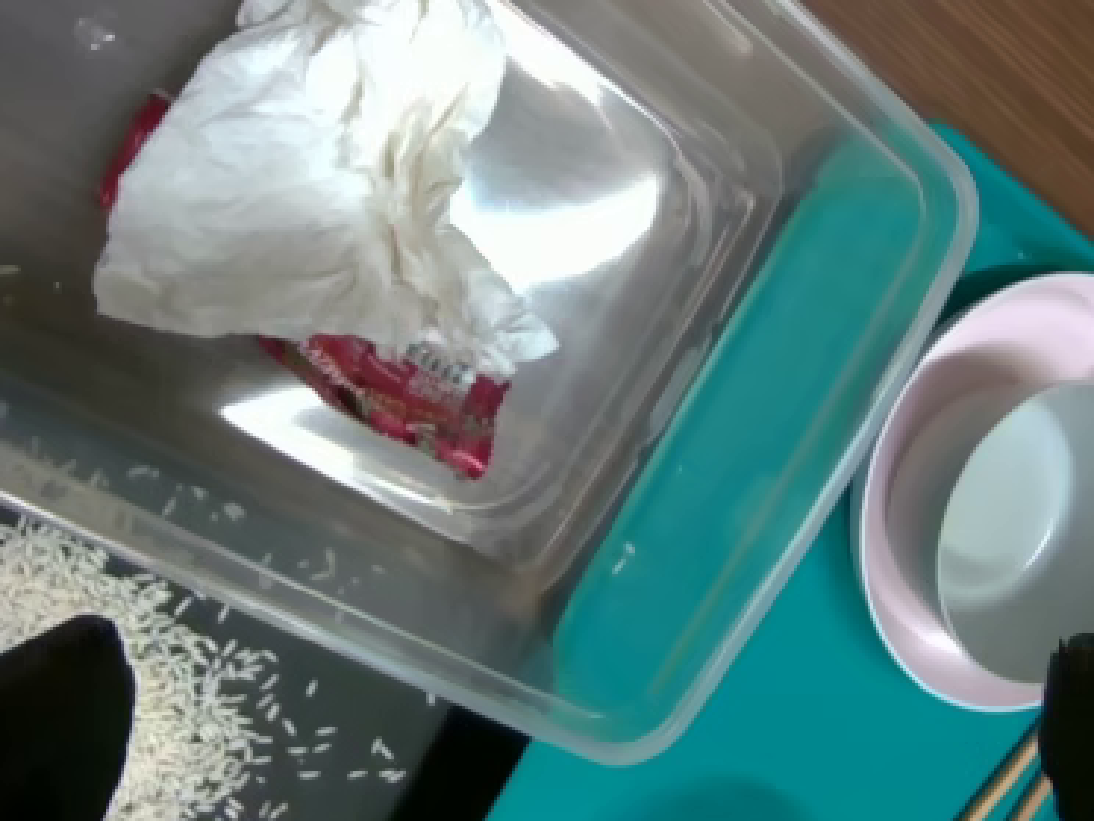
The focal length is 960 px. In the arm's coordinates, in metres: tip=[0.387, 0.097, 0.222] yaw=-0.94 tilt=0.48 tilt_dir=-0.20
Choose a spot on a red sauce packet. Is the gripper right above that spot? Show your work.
Red sauce packet: at (395, 375)
Spot straight below the gripper: (349, 361)
Offset right in the picture ≈ 0.014 m
Offset up in the picture ≈ -0.005 m
Picture right, in the arm's axes = (cos(yaw), sin(yaw)) = (cos(-0.94), sin(-0.94)) = (0.590, -0.808)
Picture up, in the arm's axes = (-sin(yaw), cos(yaw)) = (0.808, 0.590)
Move = offset right × picture right + offset up × picture up = 0.014 × (0.590, -0.808) + (-0.005) × (0.808, 0.590) = (0.004, -0.014) m
New position = tip + move = (0.387, 0.097) + (0.004, -0.014) = (0.391, 0.083) m
Length of the move = √(0.004² + (-0.014)²) = 0.015 m
Lined up (within 0.02 m)? 0.015 < 0.02, so yes
